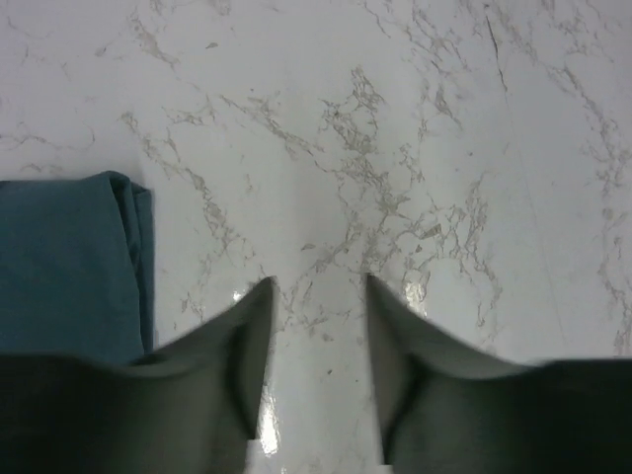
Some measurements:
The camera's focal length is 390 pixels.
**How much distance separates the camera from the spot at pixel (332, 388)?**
15 inches.

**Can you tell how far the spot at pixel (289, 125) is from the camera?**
15 inches.

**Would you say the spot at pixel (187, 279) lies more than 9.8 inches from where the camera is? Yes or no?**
Yes.

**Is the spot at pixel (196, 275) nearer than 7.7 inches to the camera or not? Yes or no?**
No.

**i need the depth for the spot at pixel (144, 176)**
15 inches.

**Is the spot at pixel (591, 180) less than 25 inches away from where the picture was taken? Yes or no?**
Yes.

